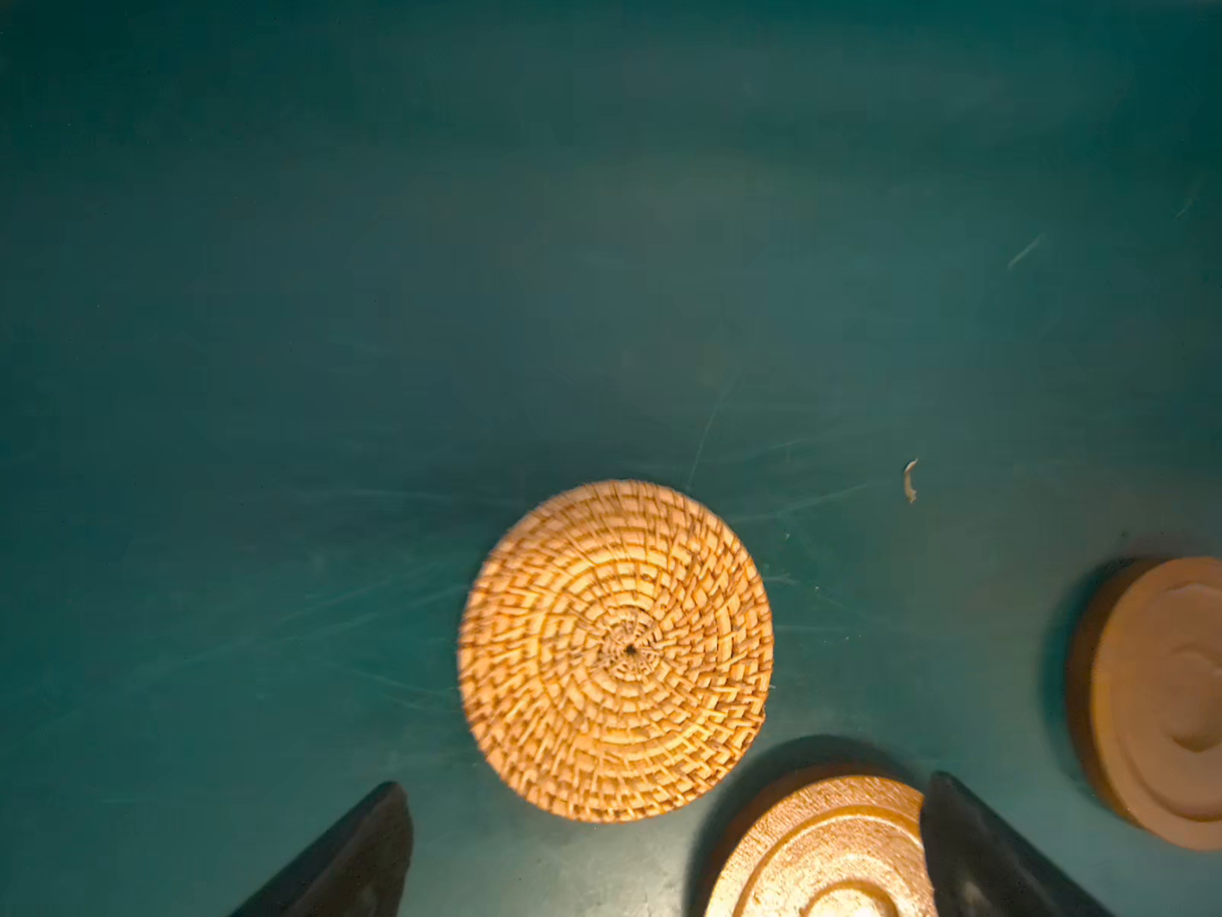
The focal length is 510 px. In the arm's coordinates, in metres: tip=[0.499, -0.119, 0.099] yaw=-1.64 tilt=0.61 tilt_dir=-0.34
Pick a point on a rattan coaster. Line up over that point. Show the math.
Rattan coaster: pixel (618, 625)
Spot straight below the gripper: (624, 668)
Offset right in the image ≈ -0.002 m
Offset up in the image ≈ 0.013 m
Image right, in the arm's axes = (cos(yaw), sin(yaw)) = (cos(-1.64), sin(-1.64)) = (-0.069, -0.998)
Image up, in the arm's axes = (-sin(yaw), cos(yaw)) = (0.998, -0.069)
Move = offset right × image right + offset up × image up = -0.002 × (-0.069, -0.998) + 0.013 × (0.998, -0.069) = (0.013, 0.001) m
New position = tip + move = (0.499, -0.119) + (0.013, 0.001) = (0.512, -0.118) m
Length of the move = √(0.013² + 0.001²) = 0.013 m
Lined up before the move (within 0.02 m)? 0.013 < 0.02, so yes
